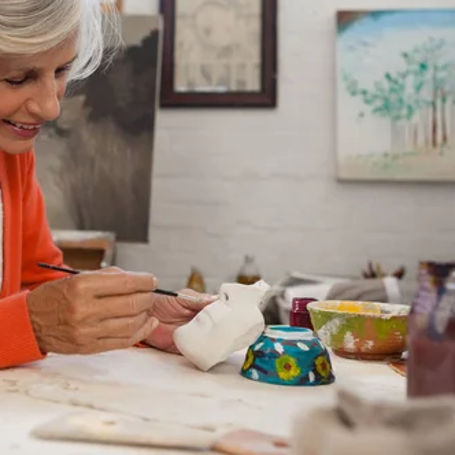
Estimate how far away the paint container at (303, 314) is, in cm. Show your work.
Opposite edges: (303, 297), (303, 327)
Actual size ≈ 5.3 cm
Size in the image = 327 - 297 = 30 px
Focal length ≈ 810 px
Depth = focal length × actual size / size in the image = 810 × 5.3 / 30 = 143.1 cm
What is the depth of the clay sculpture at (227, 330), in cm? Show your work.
Opposite edges: (188, 360), (268, 283)
Actual size ≈ 15.7 cm
Size in the image = √((268 - 188)² + (360 - 283)²) = 111 px
Depth = focal length × actual size / size in the image = 810 × 15.7 / 111 = 114.6 cm
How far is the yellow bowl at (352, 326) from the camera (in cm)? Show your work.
Opposite edges: (312, 326), (407, 330)
Actual size ≈ 14.7 cm
Size in the image = √((407 - 312)² + (330 - 326)²) = 95 px
Depth = focal length × actual size / size in the image = 810 × 14.7 / 95 = 125.3 cm
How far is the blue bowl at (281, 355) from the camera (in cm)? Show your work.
Opposite edges: (240, 370), (334, 376)
Actual size ≈ 12.6 cm
Size in the image = √((334 - 240)² + (376 - 370)²) = 94 px
Depth = focal length × actual size / size in the image = 810 × 12.6 / 94 = 108.6 cm
